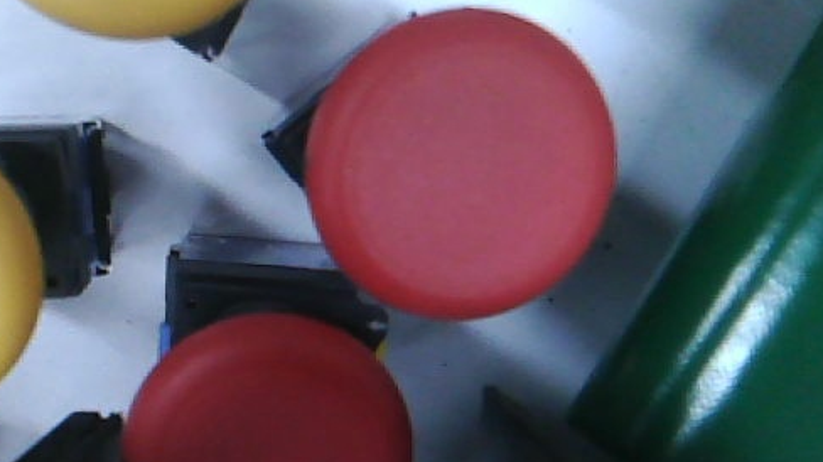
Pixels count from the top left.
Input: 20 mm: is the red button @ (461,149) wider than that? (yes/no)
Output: yes
